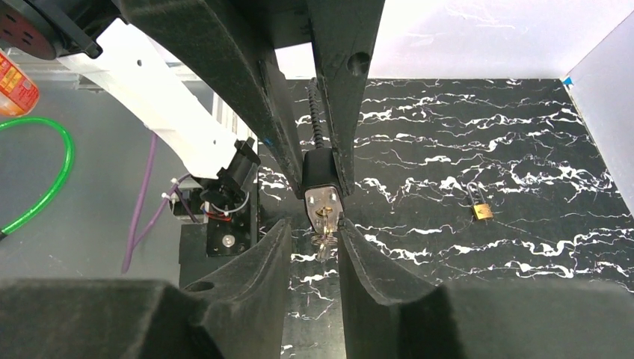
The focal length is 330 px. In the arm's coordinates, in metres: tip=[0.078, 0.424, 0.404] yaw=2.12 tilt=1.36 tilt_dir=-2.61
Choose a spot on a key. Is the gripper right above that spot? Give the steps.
Key: pixel (324, 232)
Spot straight below the gripper: (312, 230)
Gap right in the image ≈ 0.007 m
Gap up in the image ≈ 0.000 m
Image right, in the arm's axes = (cos(yaw), sin(yaw)) = (cos(2.12), sin(2.12)) = (-0.522, 0.853)
Image up, in the arm's axes = (-sin(yaw), cos(yaw)) = (-0.853, -0.522)
Move = gap right * image right + gap up * image up = 0.007 * (-0.522, 0.853) + 0.000 * (-0.853, -0.522) = (-0.004, 0.006) m
Target = tip + move = (0.078, 0.424) + (-0.004, 0.006) = (0.074, 0.430) m
Distance to move = sqrt((-0.004)^2 + 0.006^2) = 0.007 m
Lined up (within 0.02 m)? 0.007 < 0.02, so yes
